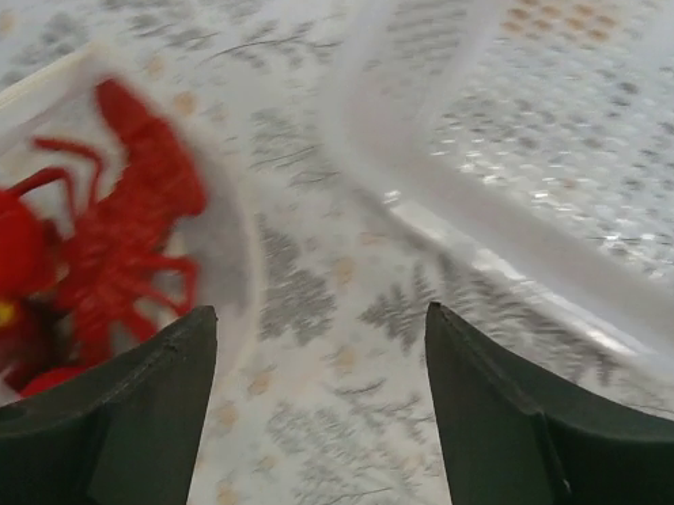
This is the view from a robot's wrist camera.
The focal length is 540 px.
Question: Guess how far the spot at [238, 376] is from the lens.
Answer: The spot at [238, 376] lies at roughly 37.0 centimetres from the camera.

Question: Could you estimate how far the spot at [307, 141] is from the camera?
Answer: Looking through the camera, the spot at [307, 141] is about 36.2 centimetres away.

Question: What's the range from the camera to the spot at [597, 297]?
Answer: Along the camera's viewing axis, the spot at [597, 297] is 32.7 centimetres out.

